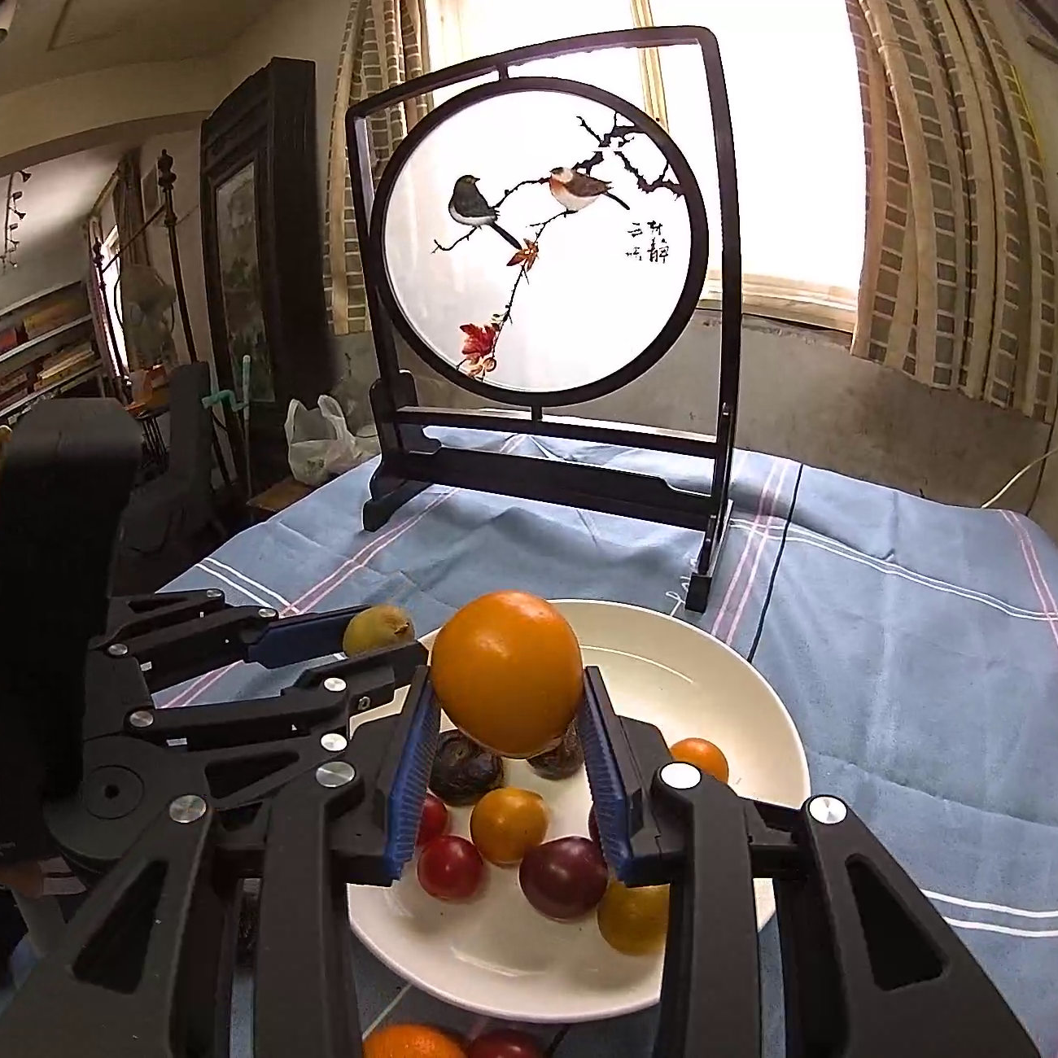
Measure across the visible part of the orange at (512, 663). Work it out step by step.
Actual size ≈ 3.5 cm
Edge pixels: (469, 736), (549, 603)
Size in the image = √((549 - 469)² + (736 - 603)²) = 155 px
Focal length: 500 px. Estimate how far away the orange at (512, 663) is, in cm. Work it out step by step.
Distance from the camera = focal length × actual size / size in the image = 500 × 3.5 / 155 = 11.3 cm
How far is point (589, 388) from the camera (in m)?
0.40
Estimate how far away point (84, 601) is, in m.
0.07
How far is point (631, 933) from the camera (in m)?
0.15
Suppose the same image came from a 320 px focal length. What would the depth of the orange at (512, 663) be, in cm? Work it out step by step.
Distance from the camera = focal length × actual size / size in the image = 320 × 3.5 / 155 = 7.2 cm
